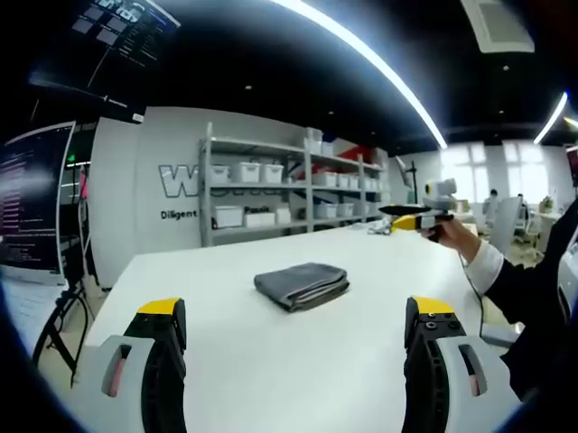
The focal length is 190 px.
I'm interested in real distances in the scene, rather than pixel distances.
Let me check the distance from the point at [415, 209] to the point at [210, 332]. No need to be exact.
Straight line: 0.5 m.
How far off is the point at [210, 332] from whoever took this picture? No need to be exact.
0.3 m, roughly.
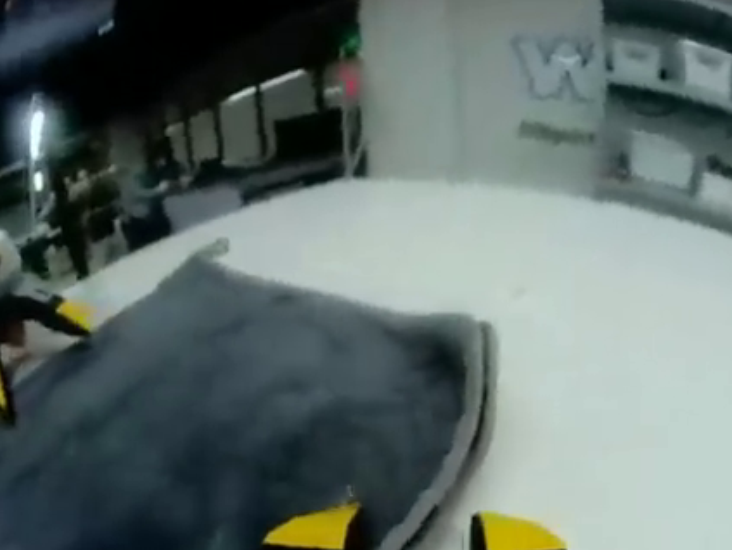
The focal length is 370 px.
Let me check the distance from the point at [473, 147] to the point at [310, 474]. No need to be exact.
Straight line: 2.7 m.
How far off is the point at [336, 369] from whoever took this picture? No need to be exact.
0.2 m, roughly.
